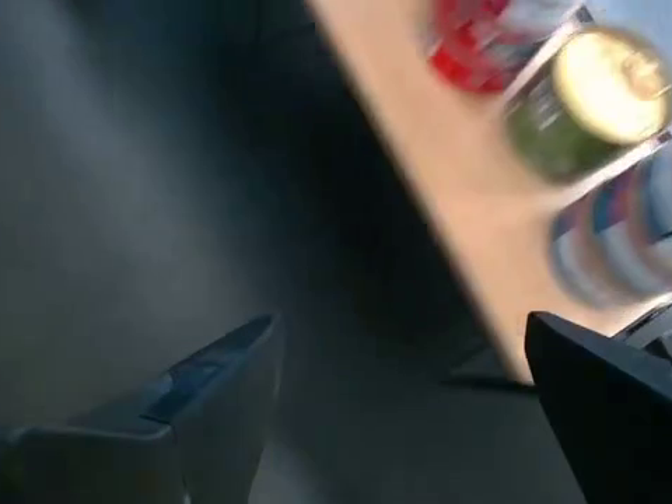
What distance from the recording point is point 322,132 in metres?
0.47

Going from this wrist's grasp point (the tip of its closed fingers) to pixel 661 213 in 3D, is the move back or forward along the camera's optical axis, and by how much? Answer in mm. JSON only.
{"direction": "forward", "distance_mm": 103}

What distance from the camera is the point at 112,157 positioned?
0.43 meters

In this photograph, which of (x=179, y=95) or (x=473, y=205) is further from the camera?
(x=179, y=95)

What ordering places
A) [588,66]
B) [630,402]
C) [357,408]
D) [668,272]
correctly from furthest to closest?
1. [357,408]
2. [588,66]
3. [668,272]
4. [630,402]

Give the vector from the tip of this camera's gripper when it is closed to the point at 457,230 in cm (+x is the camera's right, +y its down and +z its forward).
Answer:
(6.3, -3.3, 18.9)

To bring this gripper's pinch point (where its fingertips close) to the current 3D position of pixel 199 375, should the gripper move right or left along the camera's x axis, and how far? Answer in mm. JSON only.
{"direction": "left", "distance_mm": 39}

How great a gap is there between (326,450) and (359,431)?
3.1 centimetres

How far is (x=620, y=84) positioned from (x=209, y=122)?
13.82 inches

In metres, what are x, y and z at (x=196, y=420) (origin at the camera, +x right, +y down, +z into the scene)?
(-0.019, 0.023, 0.064)

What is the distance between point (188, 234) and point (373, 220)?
0.17 m

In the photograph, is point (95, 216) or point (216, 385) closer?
point (216, 385)

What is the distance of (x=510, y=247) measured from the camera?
299 millimetres

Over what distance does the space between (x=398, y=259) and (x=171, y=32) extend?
32.5cm

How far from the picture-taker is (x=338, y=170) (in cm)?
45.9

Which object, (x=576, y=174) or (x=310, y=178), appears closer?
(x=576, y=174)

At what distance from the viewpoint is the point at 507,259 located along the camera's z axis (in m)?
0.30

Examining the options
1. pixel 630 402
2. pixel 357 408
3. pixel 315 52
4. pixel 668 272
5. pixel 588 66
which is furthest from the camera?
pixel 315 52

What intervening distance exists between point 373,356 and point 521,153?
217 mm

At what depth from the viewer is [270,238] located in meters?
0.43

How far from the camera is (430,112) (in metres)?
0.32

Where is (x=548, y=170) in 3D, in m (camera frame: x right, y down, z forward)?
(0.147, -0.057, 0.305)

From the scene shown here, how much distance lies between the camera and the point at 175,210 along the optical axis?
0.42 meters

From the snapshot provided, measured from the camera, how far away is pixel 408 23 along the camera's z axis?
0.33 meters

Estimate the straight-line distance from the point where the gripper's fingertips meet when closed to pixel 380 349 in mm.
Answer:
318

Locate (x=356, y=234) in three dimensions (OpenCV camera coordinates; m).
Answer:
(0.021, -0.017, 0.444)
